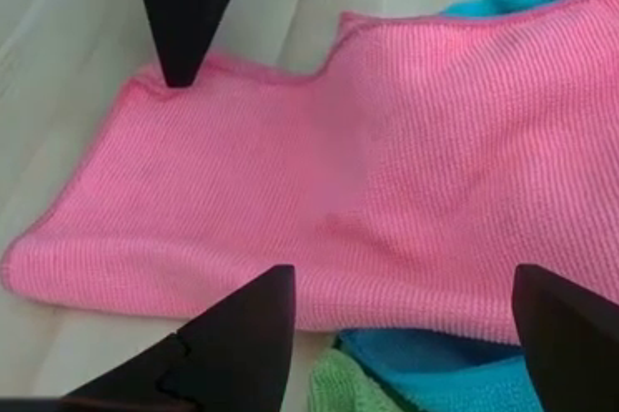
Q: Calculate the gripper-frame translation, excluding approach, that aligns the gripper with the blue towel seen at (456, 374). Roughly is fine.
A: Right by 2 cm, down by 6 cm.
Q: which direction should the robot hand go, and how much, to face the pink towel seen at (574, 137) straight on
Roughly is fine.
A: Right by 6 cm, up by 1 cm.
Q: Teleop check — nudging the hand 2 cm forward, would it still be short of the blue towel seen at (456, 374)?
A: Yes.
Q: By how much should the gripper move forward to bring its tips level with the pink towel seen at (574, 137)? Roughly is fine.
A: 8 cm.
